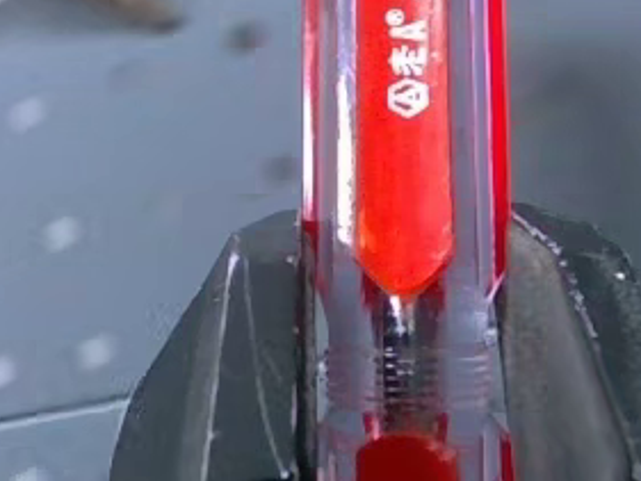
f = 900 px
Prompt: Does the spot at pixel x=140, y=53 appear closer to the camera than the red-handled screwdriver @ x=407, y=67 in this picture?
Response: No

